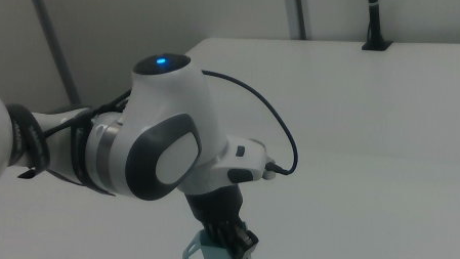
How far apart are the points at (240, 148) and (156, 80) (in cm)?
15.7
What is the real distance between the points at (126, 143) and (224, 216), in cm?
21.0
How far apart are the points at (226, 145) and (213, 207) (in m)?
0.09
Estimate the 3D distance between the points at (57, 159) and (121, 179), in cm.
9.8
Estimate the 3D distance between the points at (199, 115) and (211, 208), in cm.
14.4
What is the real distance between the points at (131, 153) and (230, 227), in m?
0.23
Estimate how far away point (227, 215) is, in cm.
85.0
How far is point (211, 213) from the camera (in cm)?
84.1
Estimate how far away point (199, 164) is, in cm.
78.4
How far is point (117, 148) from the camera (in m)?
0.68
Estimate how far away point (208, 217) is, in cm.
84.6
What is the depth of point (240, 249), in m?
0.87
